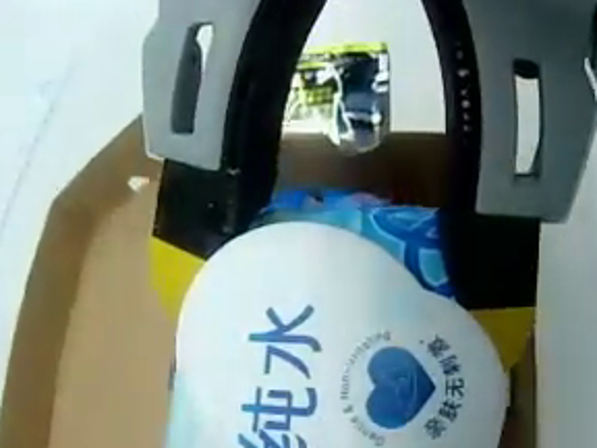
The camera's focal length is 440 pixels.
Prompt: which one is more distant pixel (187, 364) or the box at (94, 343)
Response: The box at (94, 343)

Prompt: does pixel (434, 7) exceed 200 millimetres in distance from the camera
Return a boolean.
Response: False

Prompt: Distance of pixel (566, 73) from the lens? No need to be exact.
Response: 72 millimetres

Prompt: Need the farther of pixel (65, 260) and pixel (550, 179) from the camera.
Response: Pixel (65, 260)

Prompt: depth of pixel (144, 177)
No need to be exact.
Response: 273 millimetres

